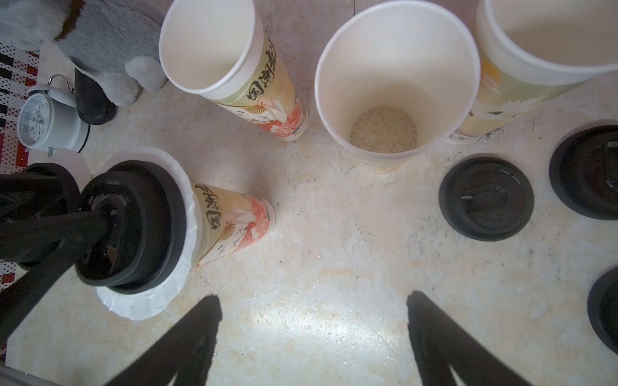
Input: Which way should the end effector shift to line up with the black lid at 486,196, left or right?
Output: right
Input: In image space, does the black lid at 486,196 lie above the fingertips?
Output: yes
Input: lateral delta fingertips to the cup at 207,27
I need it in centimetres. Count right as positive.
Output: -9.6
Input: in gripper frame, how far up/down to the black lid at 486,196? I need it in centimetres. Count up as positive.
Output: -2.4
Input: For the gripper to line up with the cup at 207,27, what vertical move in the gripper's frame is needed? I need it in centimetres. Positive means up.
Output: 12.3
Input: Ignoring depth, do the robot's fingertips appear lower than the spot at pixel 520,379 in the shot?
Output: no
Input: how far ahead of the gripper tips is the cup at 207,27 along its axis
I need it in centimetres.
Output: 17.3
